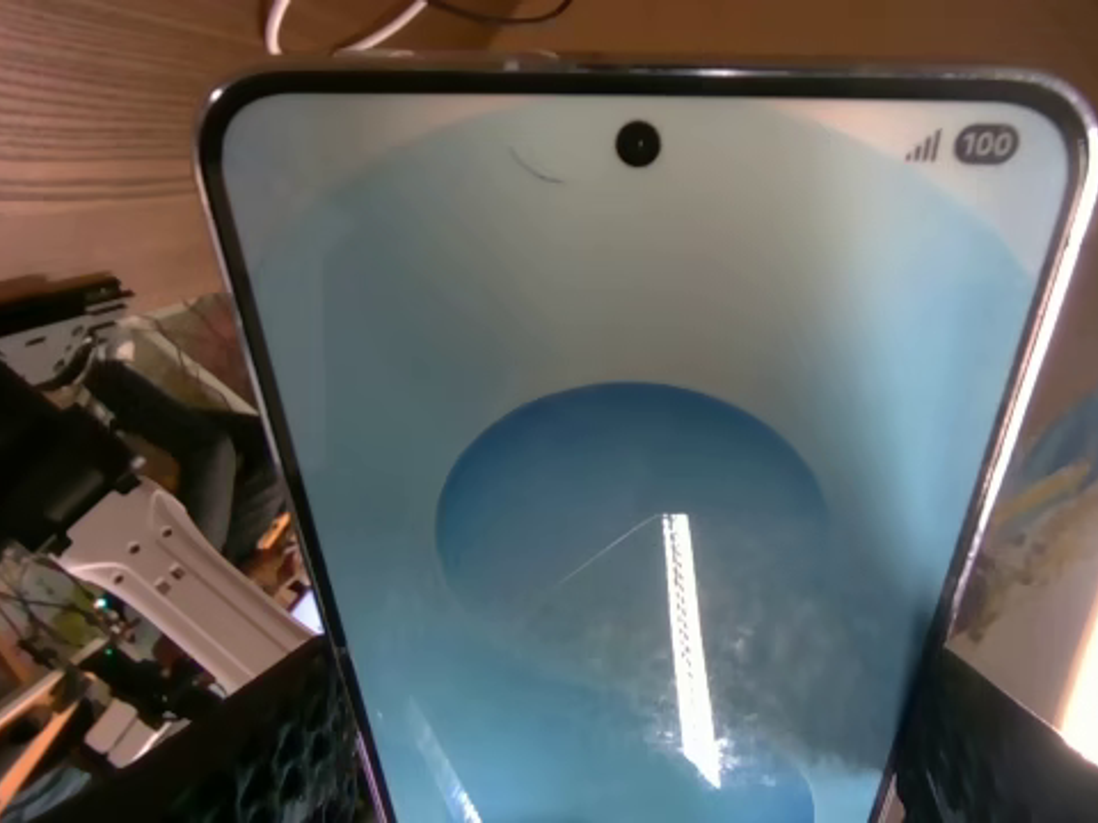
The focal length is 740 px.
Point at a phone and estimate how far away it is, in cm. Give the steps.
Location: (653, 298)
Opposite edges: (275, 442), (1012, 442)
Size in the image = 1012 - 275 = 737 px
True size ≈ 7.0 cm
Depth = focal length × true size / size in the image = 740 × 7.0 / 737 = 7.0 cm
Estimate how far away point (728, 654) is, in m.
0.084
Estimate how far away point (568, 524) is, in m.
0.076
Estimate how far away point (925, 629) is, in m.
0.081
